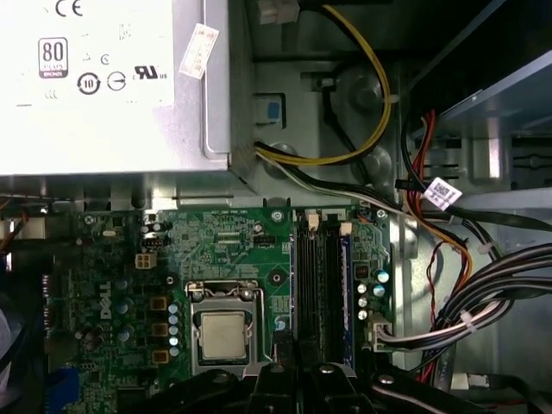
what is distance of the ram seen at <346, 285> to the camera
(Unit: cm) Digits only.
22.6
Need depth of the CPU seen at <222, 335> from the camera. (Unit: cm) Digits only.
23.3
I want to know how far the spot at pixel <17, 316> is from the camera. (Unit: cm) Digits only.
17.8
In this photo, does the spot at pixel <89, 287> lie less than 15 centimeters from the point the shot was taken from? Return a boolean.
false
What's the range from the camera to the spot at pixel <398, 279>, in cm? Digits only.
24.5
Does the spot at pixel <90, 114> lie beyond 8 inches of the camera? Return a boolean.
false
